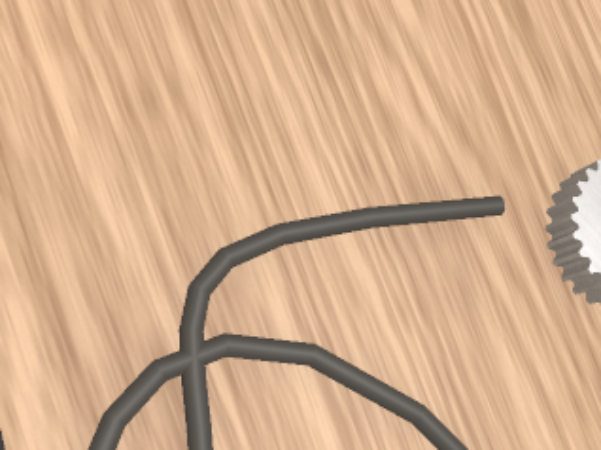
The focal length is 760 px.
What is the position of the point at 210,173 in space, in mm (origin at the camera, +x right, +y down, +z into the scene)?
(-20, -12, 179)

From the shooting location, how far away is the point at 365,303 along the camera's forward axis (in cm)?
18.1

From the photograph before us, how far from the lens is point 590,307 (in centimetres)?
19.6

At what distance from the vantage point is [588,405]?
18.9 centimetres

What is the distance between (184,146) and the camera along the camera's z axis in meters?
0.179

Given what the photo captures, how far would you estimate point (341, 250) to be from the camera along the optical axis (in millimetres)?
182

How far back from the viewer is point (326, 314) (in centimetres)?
17.8

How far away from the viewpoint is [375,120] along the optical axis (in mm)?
193

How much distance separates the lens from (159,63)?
182mm

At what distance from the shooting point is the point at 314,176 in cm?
18.5
